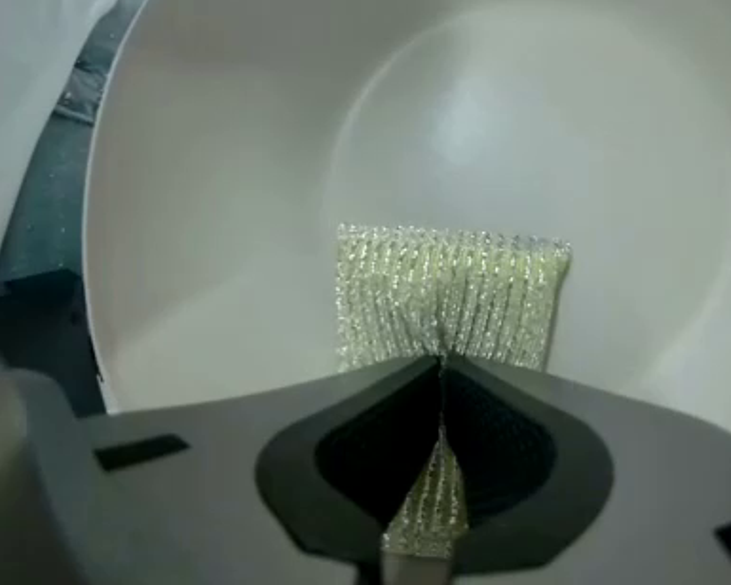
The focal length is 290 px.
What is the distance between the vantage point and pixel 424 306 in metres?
0.126

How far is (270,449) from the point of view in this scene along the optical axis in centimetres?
6.1

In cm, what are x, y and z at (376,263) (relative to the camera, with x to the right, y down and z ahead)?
(0.5, -1.3, 13.0)

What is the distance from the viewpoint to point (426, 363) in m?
0.110

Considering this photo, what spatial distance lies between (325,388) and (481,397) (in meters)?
0.050

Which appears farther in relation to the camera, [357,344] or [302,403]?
[357,344]

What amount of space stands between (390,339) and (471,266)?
0.162 feet

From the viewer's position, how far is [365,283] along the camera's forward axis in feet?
0.436

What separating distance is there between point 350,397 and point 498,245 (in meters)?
0.083

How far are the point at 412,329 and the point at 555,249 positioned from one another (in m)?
0.073

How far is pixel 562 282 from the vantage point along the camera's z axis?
109 millimetres

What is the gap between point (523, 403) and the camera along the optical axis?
0.244 feet

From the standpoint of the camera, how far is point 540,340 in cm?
11.3

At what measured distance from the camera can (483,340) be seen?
0.120 m

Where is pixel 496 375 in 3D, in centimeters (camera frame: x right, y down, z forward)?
(4.4, 3.1, 9.6)

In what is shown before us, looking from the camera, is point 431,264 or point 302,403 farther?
point 431,264

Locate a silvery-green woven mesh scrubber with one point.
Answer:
(454, 295)
